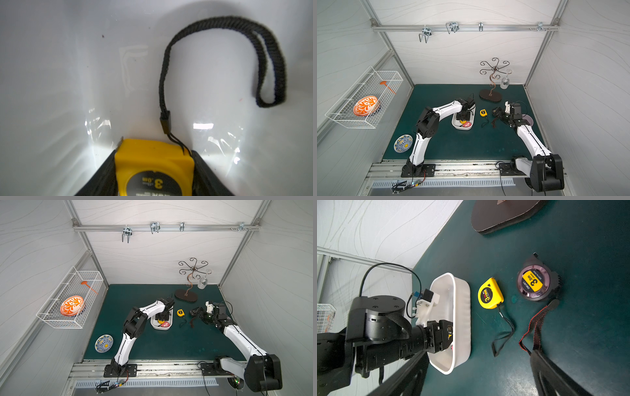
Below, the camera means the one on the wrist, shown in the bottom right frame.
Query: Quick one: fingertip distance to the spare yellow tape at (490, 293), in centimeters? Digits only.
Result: 16.5
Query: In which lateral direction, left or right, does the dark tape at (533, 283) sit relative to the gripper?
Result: right
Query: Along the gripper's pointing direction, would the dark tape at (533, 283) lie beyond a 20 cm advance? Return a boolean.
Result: False
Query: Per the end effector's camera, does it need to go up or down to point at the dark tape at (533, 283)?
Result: up
